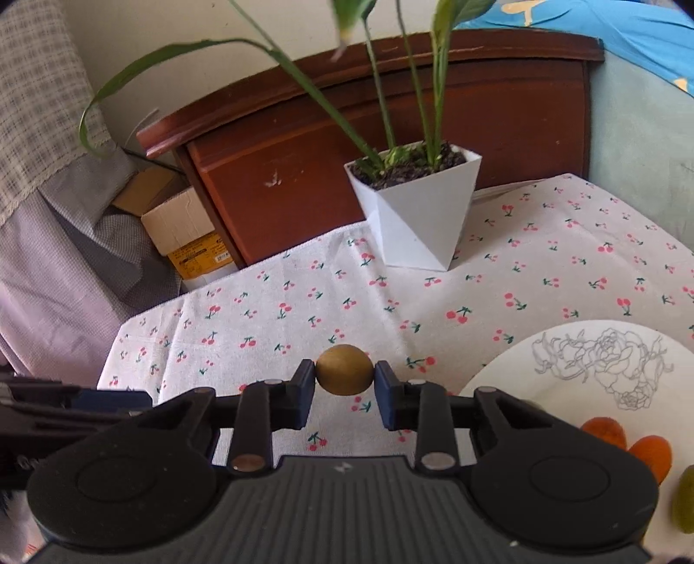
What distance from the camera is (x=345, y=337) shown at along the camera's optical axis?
223mm

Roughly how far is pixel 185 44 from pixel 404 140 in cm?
20.0

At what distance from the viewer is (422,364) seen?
187mm

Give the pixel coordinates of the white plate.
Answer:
(564, 352)

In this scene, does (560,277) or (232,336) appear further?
(232,336)

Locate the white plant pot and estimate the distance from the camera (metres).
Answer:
(416, 208), 0.207 metres

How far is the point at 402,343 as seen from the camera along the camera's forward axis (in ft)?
0.653

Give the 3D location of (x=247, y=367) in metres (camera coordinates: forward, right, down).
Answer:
(0.224, -0.069, 0.056)

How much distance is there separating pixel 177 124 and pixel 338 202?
0.164 meters

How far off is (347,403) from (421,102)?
0.198m

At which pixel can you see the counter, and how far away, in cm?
(541, 260), 22.2 cm

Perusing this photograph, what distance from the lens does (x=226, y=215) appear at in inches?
11.29

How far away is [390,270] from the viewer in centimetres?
26.7

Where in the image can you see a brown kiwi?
(344, 369)

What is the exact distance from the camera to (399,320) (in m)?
0.216

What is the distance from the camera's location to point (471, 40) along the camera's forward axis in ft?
0.639

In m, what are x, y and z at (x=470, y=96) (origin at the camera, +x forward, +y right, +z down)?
(0.242, 0.118, -0.180)

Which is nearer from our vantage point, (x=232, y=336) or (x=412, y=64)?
(x=412, y=64)

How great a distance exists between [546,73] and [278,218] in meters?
0.319

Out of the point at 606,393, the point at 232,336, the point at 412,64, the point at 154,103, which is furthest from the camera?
the point at 154,103

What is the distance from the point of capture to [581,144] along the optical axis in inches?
11.12
